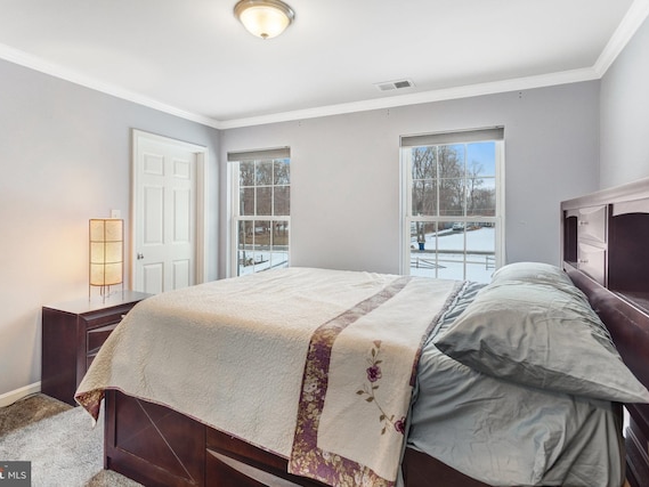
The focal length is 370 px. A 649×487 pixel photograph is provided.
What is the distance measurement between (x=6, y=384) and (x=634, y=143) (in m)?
4.41

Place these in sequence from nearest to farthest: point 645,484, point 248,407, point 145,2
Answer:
point 645,484 → point 248,407 → point 145,2

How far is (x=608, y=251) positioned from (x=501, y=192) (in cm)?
196

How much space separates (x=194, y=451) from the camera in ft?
5.29

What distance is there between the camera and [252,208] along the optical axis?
4436 mm

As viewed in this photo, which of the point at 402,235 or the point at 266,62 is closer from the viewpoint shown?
the point at 266,62

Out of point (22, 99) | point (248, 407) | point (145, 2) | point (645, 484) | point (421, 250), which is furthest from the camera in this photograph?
point (421, 250)

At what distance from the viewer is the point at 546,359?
40.9 inches

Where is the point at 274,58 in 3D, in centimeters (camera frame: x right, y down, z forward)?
(-37, -135, 270)

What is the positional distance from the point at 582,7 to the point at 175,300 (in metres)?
2.72

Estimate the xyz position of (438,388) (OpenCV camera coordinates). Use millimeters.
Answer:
(371, 473, 1219)

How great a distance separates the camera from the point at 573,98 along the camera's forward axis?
2965 millimetres

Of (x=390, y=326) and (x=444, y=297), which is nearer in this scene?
(x=390, y=326)

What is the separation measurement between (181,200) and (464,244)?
117 inches

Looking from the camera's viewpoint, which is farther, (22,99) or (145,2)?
(22,99)

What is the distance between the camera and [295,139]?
13.1 feet

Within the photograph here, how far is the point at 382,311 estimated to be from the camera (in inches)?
71.4

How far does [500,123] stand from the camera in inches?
125

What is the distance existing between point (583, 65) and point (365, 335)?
2839 millimetres

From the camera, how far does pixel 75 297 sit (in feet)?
9.94

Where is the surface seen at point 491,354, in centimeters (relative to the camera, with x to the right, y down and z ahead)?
(49, 33, 111)

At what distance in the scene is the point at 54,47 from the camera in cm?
250

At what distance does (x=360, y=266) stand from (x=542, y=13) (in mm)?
2384
